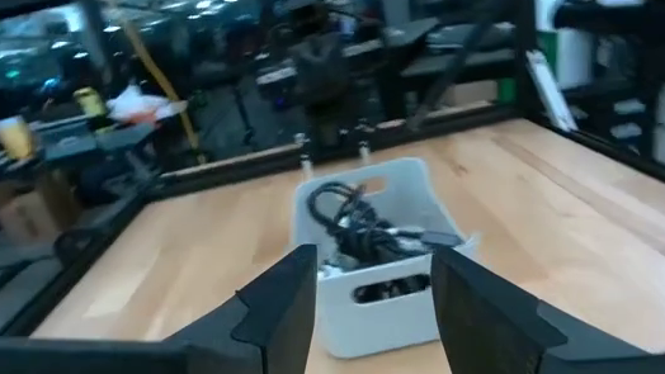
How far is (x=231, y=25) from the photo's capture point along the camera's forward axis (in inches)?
128.43

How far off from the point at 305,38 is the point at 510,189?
33.0cm

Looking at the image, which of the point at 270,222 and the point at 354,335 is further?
the point at 270,222

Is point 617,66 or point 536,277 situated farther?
point 617,66

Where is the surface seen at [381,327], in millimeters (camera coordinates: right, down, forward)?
(37, 106, 306)

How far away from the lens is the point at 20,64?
2626mm

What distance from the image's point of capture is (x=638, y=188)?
44.5cm

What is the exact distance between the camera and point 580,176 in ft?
1.637

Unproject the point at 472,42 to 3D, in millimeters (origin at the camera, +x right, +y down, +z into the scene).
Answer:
(241, -248, 702)

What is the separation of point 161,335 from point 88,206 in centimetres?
372.6

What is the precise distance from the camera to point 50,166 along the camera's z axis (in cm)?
197.0

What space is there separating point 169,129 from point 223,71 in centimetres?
109.6

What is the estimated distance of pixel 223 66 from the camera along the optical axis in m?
3.318

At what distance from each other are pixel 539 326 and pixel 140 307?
479 millimetres

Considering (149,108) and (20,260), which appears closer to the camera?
(149,108)

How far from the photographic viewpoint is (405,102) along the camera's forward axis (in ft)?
3.638

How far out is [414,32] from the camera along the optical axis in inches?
48.40

